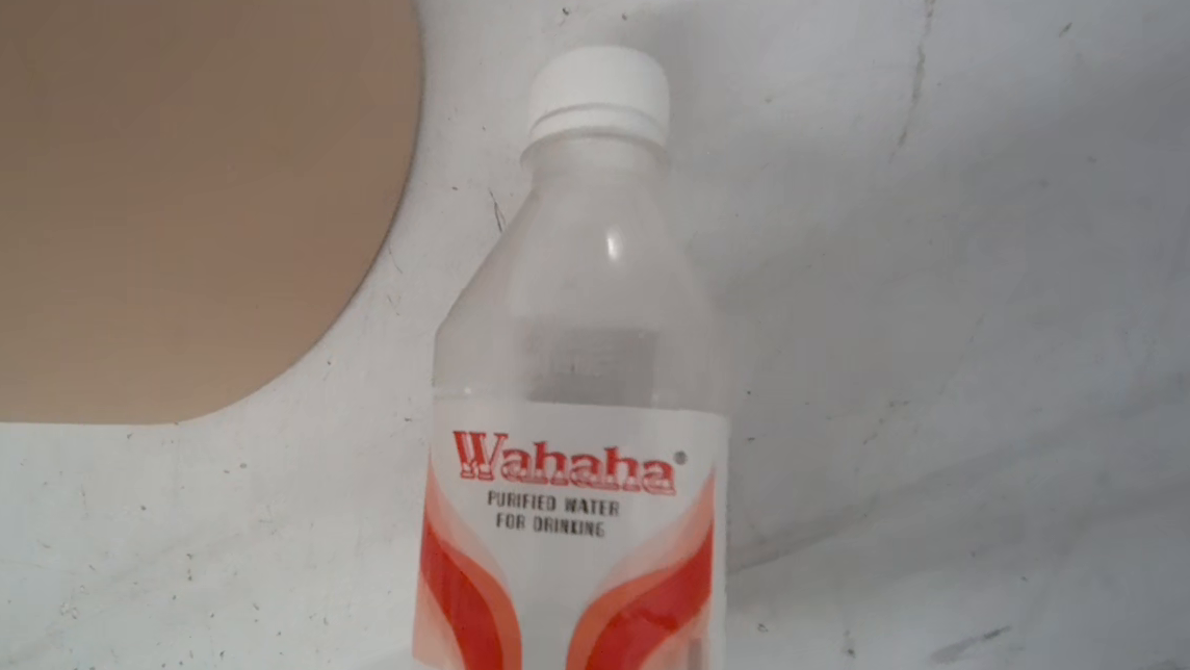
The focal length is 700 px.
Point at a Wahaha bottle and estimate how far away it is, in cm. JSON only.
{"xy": [571, 523], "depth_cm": 12.1}
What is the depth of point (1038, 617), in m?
0.147
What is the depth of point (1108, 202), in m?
0.151
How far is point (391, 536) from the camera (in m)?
0.201
